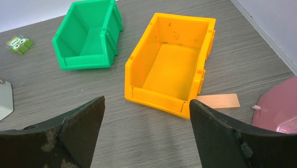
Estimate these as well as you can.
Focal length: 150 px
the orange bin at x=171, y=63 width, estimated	12.1 centimeters
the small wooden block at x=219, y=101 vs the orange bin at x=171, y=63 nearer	the small wooden block
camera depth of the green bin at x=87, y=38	42.1 centimeters
